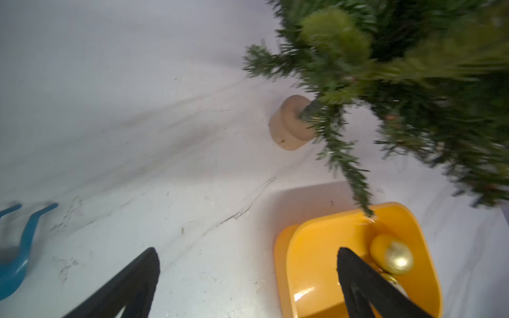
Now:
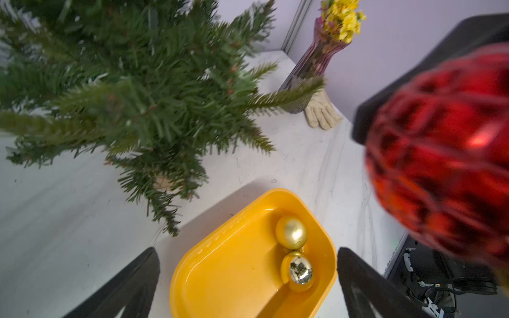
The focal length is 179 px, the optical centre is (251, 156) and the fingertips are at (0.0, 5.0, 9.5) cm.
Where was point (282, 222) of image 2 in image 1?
[384, 239]
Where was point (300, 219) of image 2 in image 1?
[409, 248]
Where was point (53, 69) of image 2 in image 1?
out of view
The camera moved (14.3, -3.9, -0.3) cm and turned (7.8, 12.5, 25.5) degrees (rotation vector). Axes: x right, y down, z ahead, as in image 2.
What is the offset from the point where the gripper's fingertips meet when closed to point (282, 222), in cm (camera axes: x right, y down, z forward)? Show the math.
Match in image 1: (384, 239)
Lens distortion: small
With the camera's turn undone = (384, 239) rotated by (-7.8, -12.5, -25.5) degrees = (361, 202)
Parallax in x = 361 − 282 = 79 px
Pixels from centre = 361 − 251 = 110 px
Depth = (focal length × move right − pixels from centre × move ahead) ÷ parallax = (179 × 14.3 − 110 × (-0.3)) ÷ 79 = (2559.7 − (-33)) ÷ 79 = 2592.7 ÷ 79 = 32.8 cm
Right of the camera ≈ 5.7 cm
Down from the camera ≈ 11.3 cm
Offset = (right, down, depth) − fingertips = (5.7, 11.3, 32.8) − (0.0, 5.0, 9.5) = (5.7, 6.3, 23.3) cm
Is that point where the fingertips would close? no
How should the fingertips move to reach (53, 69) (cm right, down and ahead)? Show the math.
Match in image 1: out of view, so can't triangulate
Depth ≈ 15.6 cm
Right of the camera ≈ -17.4 cm
Down from the camera ≈ -7.2 cm
Offset = (right, down, depth) − fingertips = (-17.4, -7.2, 15.6) − (0.0, 5.0, 9.5) = (-17.4, -12.2, 6.1) cm
Is that point where the fingertips would close? no
